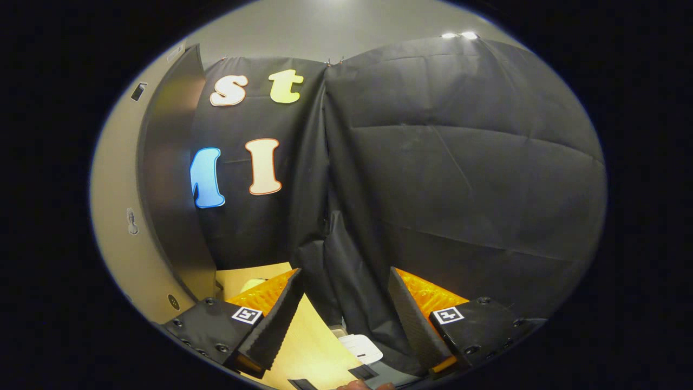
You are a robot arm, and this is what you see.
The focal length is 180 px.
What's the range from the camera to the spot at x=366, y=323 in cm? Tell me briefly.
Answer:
Roughly 82.2 cm from the viewpoint.
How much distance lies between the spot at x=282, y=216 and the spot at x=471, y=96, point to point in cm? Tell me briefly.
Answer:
About 101.0 cm apart.
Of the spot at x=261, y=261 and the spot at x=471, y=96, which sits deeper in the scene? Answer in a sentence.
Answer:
The spot at x=261, y=261 is the farther one.
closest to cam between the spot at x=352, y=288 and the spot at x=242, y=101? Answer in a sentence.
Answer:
It looks like the spot at x=242, y=101 is nearer.
